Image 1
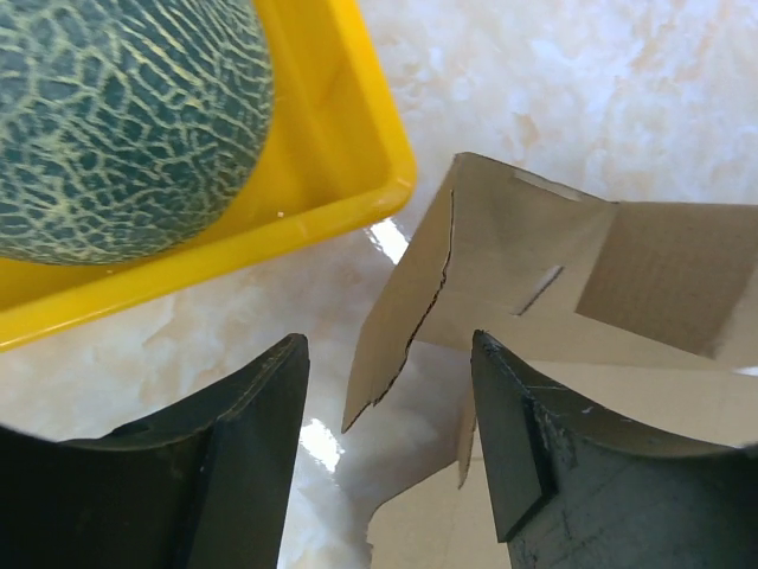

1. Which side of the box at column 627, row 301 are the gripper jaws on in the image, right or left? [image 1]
Left.
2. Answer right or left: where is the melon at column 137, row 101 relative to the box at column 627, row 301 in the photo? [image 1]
Left.
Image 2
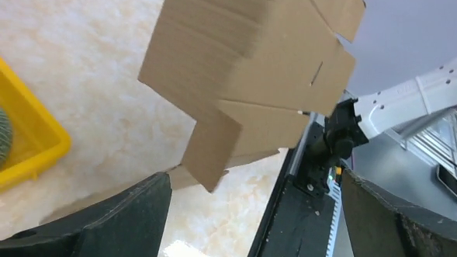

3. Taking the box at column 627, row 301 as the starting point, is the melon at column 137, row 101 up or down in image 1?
Up.
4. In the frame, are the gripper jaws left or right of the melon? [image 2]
Right.
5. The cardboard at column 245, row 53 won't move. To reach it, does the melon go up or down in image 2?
Up.
